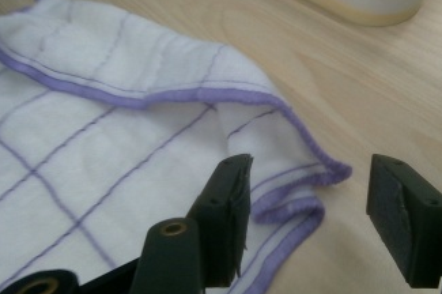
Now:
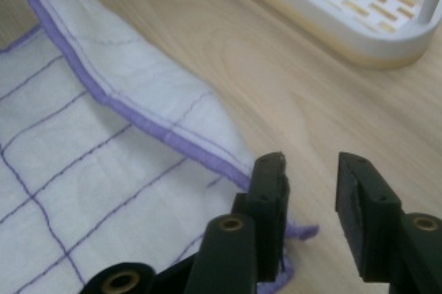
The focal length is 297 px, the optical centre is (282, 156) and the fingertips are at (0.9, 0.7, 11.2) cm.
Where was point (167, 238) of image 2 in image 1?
[187, 196]
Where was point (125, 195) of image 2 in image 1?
[136, 159]
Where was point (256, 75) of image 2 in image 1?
[258, 40]
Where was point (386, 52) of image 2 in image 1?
[385, 6]
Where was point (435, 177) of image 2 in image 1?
out of view
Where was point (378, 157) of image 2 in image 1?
[390, 102]
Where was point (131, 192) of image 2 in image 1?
[142, 156]
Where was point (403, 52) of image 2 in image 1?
[401, 6]
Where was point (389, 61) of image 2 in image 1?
[388, 16]
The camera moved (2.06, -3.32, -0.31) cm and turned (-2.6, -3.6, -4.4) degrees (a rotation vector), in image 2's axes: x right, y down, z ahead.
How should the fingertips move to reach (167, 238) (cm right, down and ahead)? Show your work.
Same point in image 1: (187, 196)
Lens distortion: small
With the camera's turn undone = (187, 196) rotated by (2.6, 3.6, 4.4) degrees = (205, 175)
Shift in y = 175 - 238 = -63 px
Pixels from centre = 175 - 156 = 19 px
Depth = (focal length × move down - pixels from centre × move ahead) / shift = (297 × (-3.32) - 19 × (-0.31)) / (-63) = (-986.04 - (-5.89)) / (-63) = -980.15 / (-63) = 15.6 cm
Right of the camera = (x - centre x) × depth / focal length = (167 - 282) × 15.6 / 297 = -6.0 cm
Down from the camera = (y - centre y) × depth / focal length = (238 - 156) × 15.6 / 297 = 4.3 cm
From the fingertips = (right, down, depth) - fingertips = (-6.0, 4.3, 15.6) - (0.9, 0.7, 11.2) = (-6.9, 3.6, 4.4) cm
Is that point where the fingertips would close? no
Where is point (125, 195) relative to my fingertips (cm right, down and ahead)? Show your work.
Same point in image 1: (136, 159)
Lens distortion: small
With the camera's turn undone = (136, 159) rotated by (2.6, 3.6, 4.4) degrees = (159, 135)
Shift in y = 135 - 195 = -60 px
Pixels from centre = 135 - 156 = -21 px
Depth = (focal length × move down - pixels from centre × move ahead) / shift = (297 × (-3.32) - (-21) × (-0.31)) / (-60) = (-986.04 - 6.51) / (-60) = -992.55 / (-60) = 16.5 cm
Right of the camera = (x - centre x) × depth / focal length = (125 - 282) × 16.5 / 297 = -8.7 cm
Down from the camera = (y - centre y) × depth / focal length = (195 - 156) × 16.5 / 297 = 2.2 cm
From the fingertips = (right, down, depth) - fingertips = (-8.7, 2.2, 16.5) - (0.9, 0.7, 11.2) = (-9.6, 1.5, 5.3) cm
Is that point where the fingertips would close? no
